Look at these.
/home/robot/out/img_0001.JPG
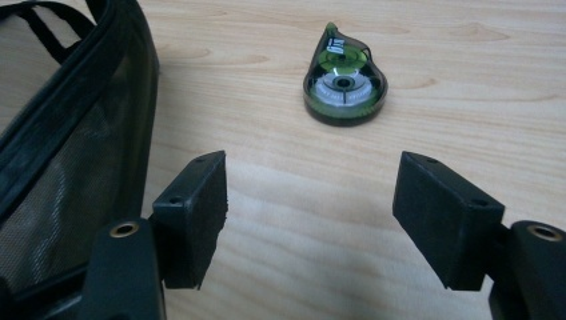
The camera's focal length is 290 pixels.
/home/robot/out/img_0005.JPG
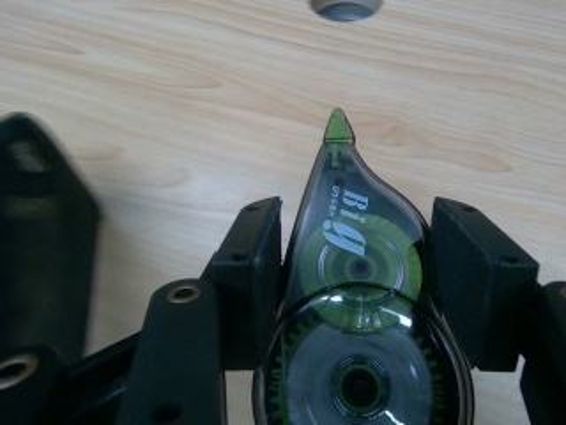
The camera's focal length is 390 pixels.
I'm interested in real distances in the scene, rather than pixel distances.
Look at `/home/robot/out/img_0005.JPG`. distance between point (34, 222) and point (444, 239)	5.0 inches.
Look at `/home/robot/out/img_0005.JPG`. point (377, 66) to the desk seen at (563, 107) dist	4.1 inches.
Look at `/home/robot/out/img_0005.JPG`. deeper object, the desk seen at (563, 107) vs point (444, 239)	The desk seen at (563, 107).
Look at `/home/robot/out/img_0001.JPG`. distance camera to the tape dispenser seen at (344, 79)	6.8 inches.
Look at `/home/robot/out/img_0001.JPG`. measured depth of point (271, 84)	7.9 inches.
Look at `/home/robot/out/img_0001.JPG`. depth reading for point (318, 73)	7.1 inches.
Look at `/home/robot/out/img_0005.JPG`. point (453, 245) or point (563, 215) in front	Point (453, 245).
